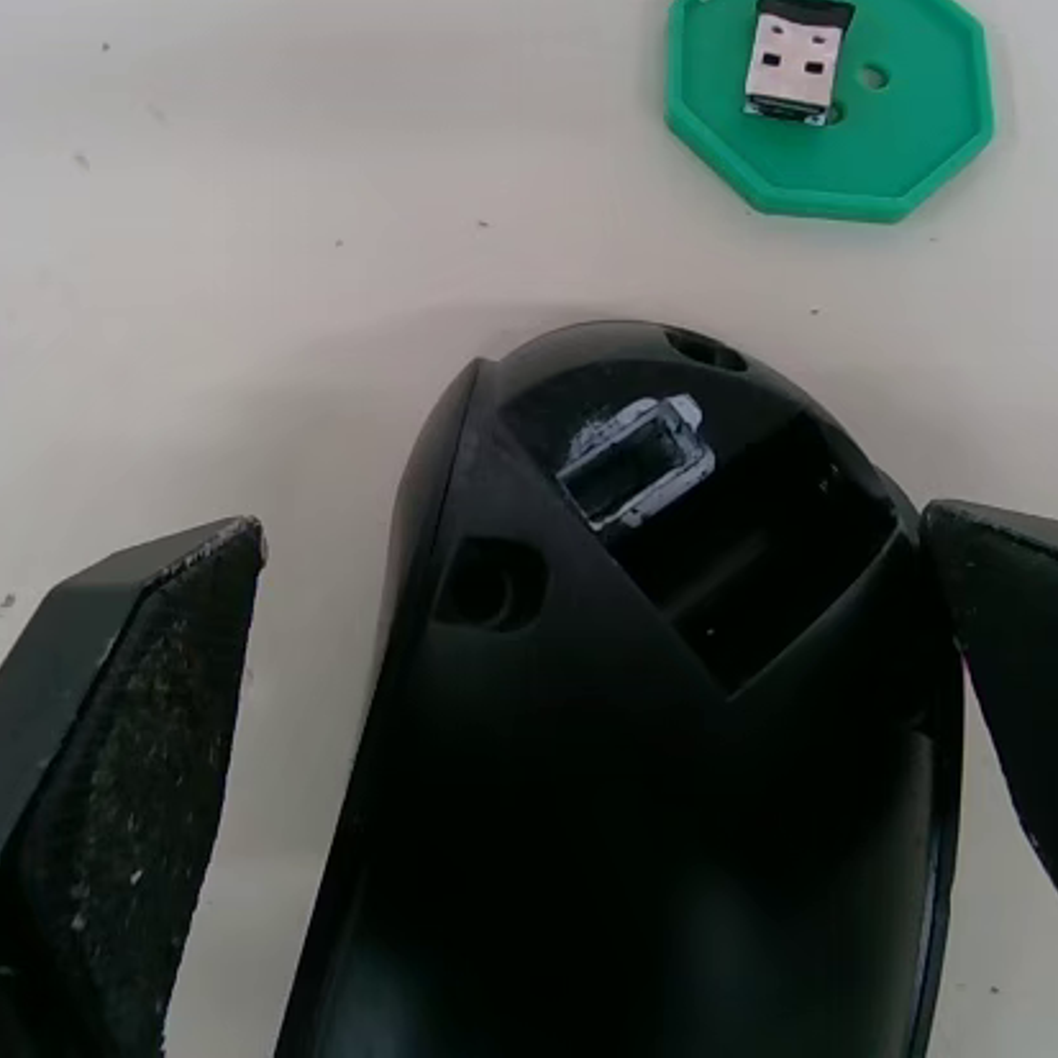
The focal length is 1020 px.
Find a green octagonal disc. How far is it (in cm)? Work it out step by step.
Position in the image: (831, 78)
Edges: (667, 72), (986, 87)
Span in the image = sqrt((986 - 667)**2 + (87 - 72)**2) = 319 px
Actual span ~ 4.4 cm
Depth = focal length * actual span / span in the image = 1020 * 4.4 / 319 = 14.1 cm
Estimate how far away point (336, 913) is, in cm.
8.0
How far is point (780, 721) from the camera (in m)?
0.086
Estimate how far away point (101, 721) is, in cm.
6.2
